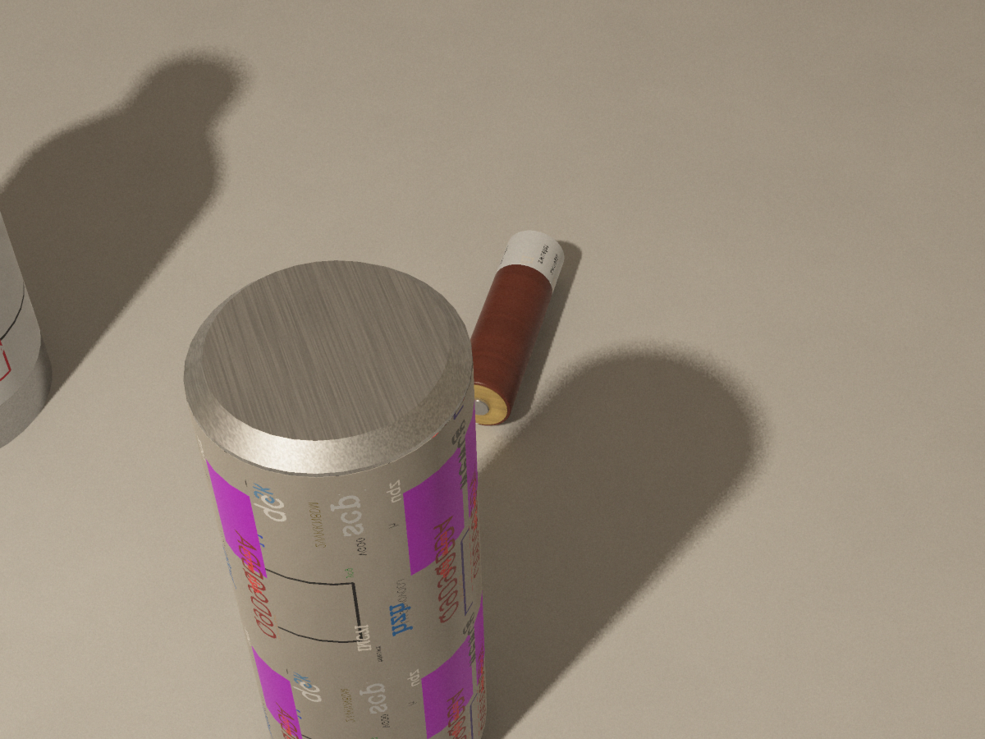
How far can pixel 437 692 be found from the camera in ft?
1.083

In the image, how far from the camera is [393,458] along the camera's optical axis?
0.267 metres

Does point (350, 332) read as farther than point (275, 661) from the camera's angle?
No

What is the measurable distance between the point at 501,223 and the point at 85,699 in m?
0.203

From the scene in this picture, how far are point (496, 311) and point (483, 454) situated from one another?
4.3 centimetres

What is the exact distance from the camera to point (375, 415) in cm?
26.8

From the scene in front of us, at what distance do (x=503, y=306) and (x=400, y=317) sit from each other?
6.53 inches

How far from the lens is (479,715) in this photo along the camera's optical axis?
361mm

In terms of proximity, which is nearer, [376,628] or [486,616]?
[376,628]

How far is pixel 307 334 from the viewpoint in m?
0.282

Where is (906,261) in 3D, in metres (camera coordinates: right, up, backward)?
(0.130, 0.034, -0.485)

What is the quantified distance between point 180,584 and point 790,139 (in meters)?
0.258

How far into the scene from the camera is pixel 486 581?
0.406 m

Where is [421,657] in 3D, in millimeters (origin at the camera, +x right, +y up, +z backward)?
(-15, -59, -316)

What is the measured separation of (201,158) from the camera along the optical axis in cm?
52.5

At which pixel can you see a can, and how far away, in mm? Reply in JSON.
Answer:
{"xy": [347, 498], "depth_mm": 271}

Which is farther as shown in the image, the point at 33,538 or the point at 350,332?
the point at 33,538

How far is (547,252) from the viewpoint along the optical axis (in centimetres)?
46.7
